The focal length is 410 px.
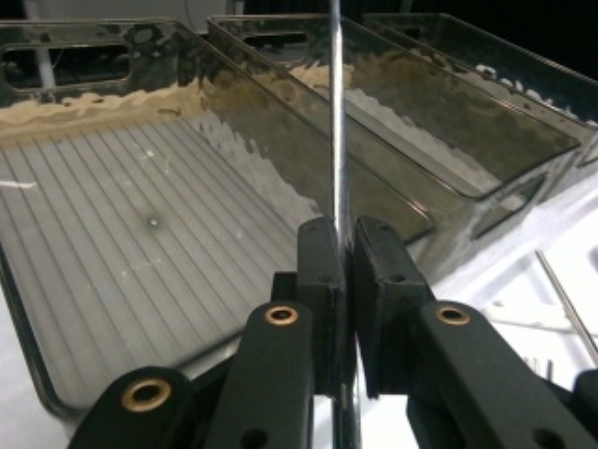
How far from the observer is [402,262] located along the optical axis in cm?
8.4

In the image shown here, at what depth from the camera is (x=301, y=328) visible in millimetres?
68

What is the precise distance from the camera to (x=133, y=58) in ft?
1.01

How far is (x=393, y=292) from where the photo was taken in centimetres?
7.6

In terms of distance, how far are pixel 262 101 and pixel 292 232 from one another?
3.35 inches

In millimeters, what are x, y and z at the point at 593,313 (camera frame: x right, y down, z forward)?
(199, 60, 268)

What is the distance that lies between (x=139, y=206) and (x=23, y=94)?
0.12m

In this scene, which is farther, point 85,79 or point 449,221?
point 85,79

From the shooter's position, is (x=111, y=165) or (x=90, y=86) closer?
(x=111, y=165)

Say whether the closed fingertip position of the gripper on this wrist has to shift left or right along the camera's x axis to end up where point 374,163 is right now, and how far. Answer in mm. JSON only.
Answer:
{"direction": "right", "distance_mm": 32}

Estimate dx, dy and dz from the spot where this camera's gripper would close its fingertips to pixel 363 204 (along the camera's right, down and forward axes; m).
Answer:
(0.022, -0.018, 0.099)

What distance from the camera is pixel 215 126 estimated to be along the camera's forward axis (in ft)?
1.01

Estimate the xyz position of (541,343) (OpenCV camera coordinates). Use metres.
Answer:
(0.146, 0.072, 0.241)

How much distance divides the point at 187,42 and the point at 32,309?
0.707 ft

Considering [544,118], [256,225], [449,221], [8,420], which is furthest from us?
[544,118]

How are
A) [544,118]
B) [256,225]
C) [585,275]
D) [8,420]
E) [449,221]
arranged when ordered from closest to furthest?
[8,420]
[449,221]
[256,225]
[585,275]
[544,118]

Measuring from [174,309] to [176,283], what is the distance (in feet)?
0.06

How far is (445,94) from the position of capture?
0.36 metres

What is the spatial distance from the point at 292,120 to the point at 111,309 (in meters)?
0.14

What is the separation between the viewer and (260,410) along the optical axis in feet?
0.17

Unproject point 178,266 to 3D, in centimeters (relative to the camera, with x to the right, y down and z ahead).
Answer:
(-6.8, 2.4, 23.0)

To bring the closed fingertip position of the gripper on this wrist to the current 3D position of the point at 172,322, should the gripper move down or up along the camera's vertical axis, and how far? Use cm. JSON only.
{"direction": "down", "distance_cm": 4.1}

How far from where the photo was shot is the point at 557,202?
0.36 metres

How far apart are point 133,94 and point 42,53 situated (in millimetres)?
67

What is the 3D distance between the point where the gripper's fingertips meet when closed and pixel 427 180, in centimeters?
11.6

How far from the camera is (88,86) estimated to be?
302 mm

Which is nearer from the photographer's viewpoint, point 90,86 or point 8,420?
point 8,420
